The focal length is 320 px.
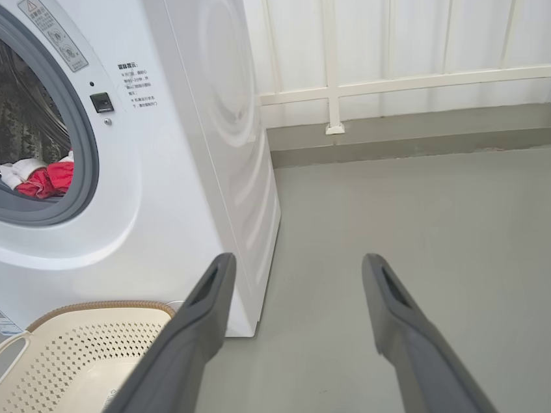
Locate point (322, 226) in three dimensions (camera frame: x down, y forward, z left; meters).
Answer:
(0.059, 0.928, -0.136)

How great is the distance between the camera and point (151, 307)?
1.849ft

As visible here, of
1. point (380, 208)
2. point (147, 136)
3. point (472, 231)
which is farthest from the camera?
point (380, 208)

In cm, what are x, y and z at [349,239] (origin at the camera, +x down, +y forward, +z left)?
(8.8, 85.8, -20.1)

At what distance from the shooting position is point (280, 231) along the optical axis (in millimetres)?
947

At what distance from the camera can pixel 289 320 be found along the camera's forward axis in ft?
2.17

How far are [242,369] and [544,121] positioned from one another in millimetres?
1349

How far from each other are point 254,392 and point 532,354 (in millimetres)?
489

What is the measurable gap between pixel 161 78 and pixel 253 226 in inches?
14.12

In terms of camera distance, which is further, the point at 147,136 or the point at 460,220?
the point at 460,220

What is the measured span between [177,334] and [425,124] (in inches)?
55.69

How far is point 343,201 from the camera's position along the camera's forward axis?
1.03 m

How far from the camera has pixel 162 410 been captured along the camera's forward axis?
55mm

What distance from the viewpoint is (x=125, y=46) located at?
1.161 feet

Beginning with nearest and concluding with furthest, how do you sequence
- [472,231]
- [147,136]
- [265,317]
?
[147,136]
[265,317]
[472,231]

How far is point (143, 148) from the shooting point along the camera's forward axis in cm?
41.4

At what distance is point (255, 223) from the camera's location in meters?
0.68

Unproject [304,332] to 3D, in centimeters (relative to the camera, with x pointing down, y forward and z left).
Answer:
(25.5, 62.9, -5.7)

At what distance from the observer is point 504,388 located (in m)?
0.47

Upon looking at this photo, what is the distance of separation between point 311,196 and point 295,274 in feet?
1.26

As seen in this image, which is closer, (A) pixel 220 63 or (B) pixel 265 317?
(A) pixel 220 63

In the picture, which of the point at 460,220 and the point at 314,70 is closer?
the point at 460,220

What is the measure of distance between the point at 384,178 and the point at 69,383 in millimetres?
1036
